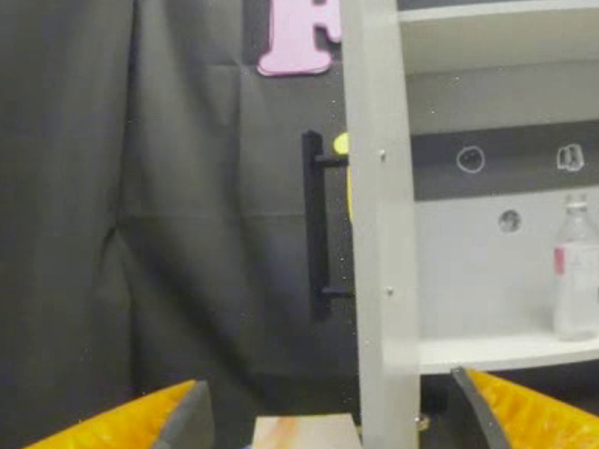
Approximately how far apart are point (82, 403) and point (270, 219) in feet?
2.250

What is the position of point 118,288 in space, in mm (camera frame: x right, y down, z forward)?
(-429, 188, 1128)

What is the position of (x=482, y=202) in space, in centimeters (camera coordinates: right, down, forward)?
(32.8, -3.7, 84.9)

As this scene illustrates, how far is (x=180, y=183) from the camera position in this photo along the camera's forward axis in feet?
4.127

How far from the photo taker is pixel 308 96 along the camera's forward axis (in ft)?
4.051

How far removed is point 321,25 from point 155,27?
0.475 m

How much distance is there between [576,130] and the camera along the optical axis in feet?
2.586

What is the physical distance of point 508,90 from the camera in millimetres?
817

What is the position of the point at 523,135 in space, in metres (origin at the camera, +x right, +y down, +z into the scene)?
(0.407, -0.170, 0.817)

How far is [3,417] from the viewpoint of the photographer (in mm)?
763

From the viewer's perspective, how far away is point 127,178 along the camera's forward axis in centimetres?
123.4

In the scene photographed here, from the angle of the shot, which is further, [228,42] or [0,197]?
[228,42]

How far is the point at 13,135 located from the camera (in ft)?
2.781

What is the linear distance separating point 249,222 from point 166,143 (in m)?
0.325

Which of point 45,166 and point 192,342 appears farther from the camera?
point 192,342

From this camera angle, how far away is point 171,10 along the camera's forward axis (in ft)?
4.206

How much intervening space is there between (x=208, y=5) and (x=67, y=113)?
586 mm

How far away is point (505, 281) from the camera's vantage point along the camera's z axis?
0.845m

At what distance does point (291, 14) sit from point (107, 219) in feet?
2.617

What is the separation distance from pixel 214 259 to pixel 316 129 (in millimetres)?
459

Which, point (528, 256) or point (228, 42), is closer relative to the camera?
point (528, 256)
